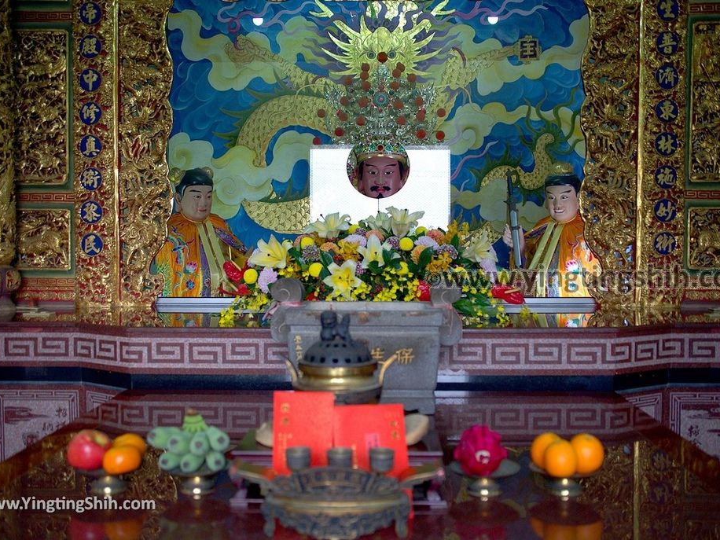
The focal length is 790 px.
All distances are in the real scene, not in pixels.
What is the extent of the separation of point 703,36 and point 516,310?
204 cm

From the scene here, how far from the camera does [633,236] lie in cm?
498

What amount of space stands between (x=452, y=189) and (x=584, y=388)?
7.04 feet

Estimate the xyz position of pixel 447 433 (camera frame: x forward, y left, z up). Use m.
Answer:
(2.42, -0.27, -0.50)

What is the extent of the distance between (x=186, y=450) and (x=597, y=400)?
5.91ft

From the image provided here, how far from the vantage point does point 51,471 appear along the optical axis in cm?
206

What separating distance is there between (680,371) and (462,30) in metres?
2.59

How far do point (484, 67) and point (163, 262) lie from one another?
7.91ft

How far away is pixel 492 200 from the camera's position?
5121 millimetres

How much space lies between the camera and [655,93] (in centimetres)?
491

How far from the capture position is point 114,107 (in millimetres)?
4938

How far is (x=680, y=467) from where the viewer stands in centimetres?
211

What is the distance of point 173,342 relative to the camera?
3.29m

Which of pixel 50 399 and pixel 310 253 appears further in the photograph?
pixel 50 399

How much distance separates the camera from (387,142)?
5173 millimetres

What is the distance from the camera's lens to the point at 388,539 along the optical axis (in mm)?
1558

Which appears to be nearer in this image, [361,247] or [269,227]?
[361,247]

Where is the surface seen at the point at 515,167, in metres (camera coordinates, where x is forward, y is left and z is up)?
(5.11, -1.00, 0.66)

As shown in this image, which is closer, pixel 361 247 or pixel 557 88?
pixel 361 247

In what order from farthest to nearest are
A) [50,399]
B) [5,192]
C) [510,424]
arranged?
[5,192], [50,399], [510,424]

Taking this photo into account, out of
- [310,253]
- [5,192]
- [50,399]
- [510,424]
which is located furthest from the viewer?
[5,192]

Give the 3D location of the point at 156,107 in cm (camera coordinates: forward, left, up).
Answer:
(500, 129, 103)

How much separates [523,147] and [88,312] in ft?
9.56
